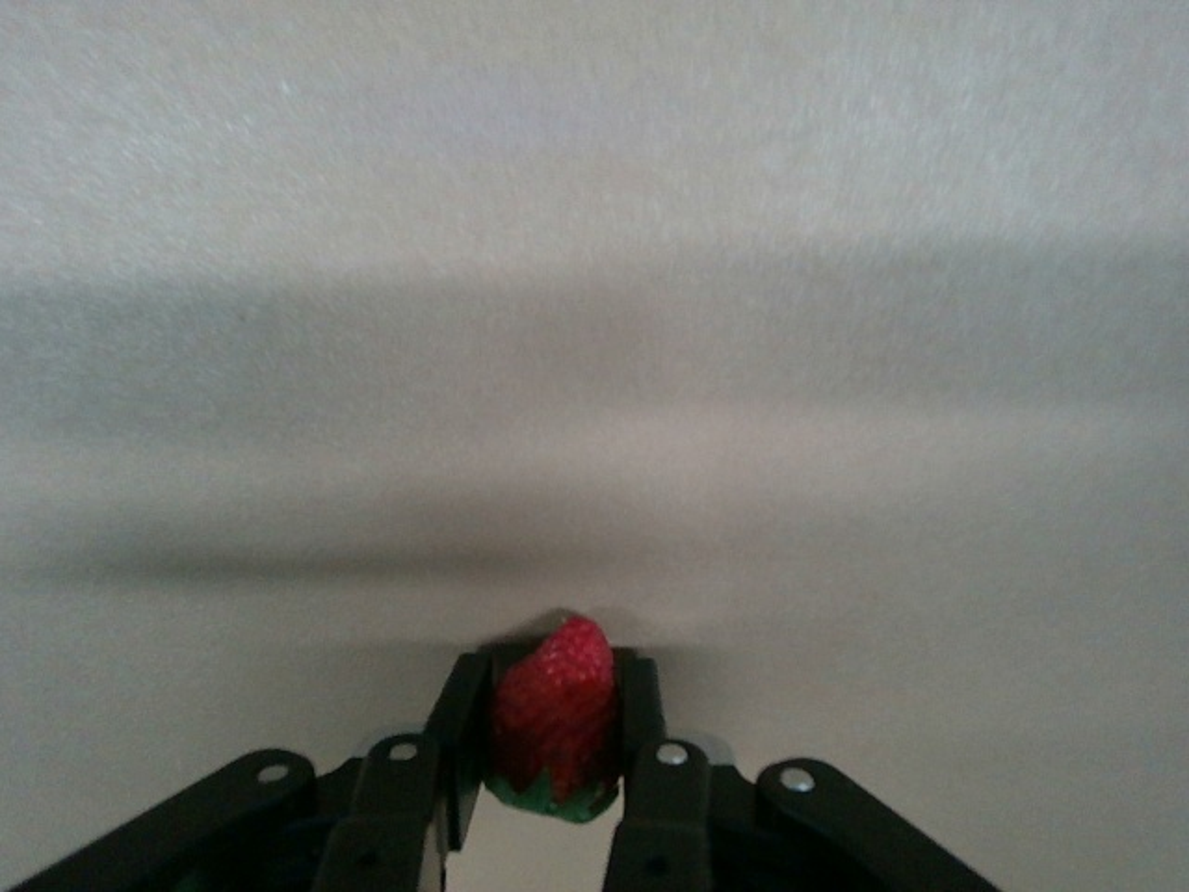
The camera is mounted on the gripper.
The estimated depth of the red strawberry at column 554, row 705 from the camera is 13.7 centimeters.
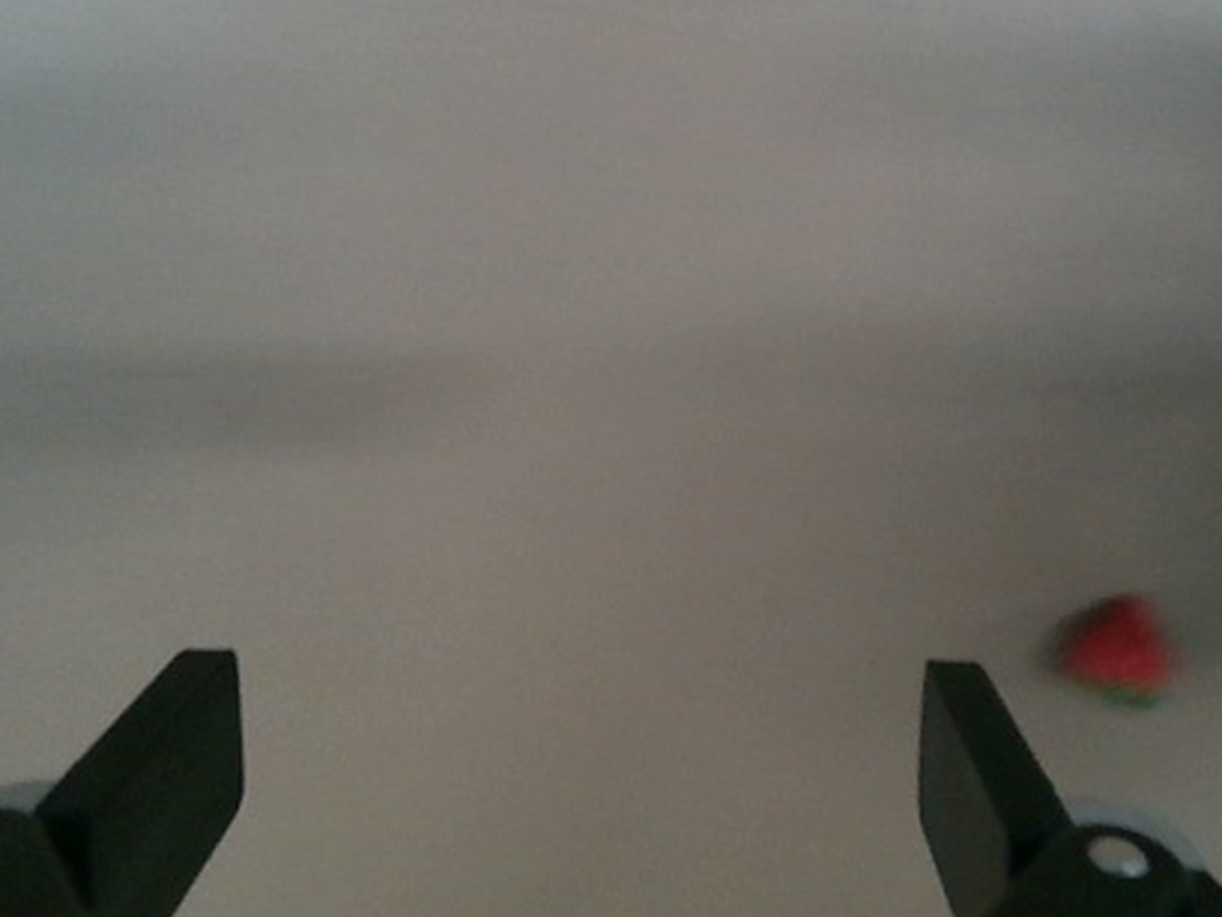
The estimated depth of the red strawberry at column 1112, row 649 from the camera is 39.8 centimeters.
